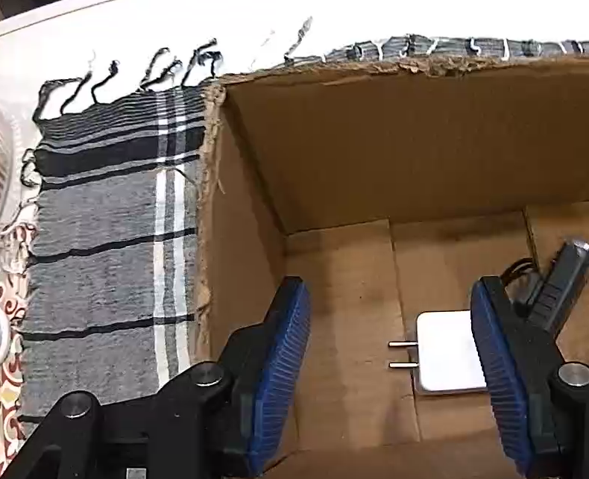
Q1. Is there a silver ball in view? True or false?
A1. false

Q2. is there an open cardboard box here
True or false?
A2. true

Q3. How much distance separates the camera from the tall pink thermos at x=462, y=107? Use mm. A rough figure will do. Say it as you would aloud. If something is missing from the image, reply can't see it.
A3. can't see it

